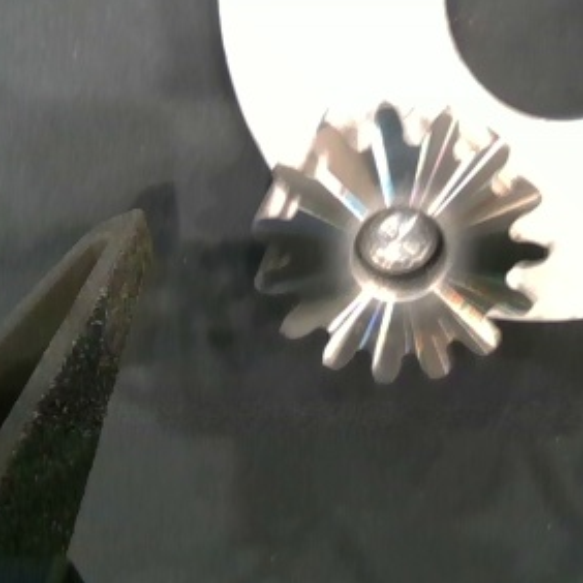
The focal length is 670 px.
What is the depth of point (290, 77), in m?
0.14
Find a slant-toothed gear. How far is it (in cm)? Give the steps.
Location: (385, 220)
Edge pixels: (393, 108), (402, 358)
Span in the image = sqrt((402 - 393)**2 + (358 - 108)**2) = 250 px
Real span ~ 4.3 cm
Depth = focal length * real span / span in the image = 670 * 4.3 / 250 = 11.5 cm
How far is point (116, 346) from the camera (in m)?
0.11
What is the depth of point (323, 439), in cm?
16.9
